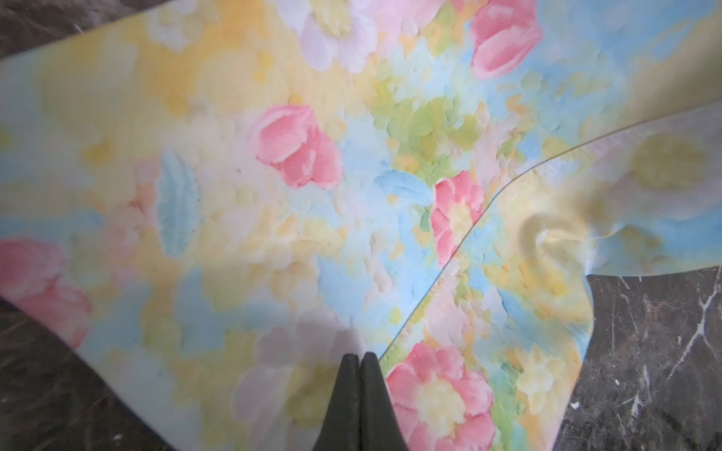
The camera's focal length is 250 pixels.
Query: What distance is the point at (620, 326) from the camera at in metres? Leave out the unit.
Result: 0.206
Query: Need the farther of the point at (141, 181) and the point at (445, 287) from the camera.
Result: point at (445, 287)
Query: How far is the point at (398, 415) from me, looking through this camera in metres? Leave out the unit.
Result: 0.104
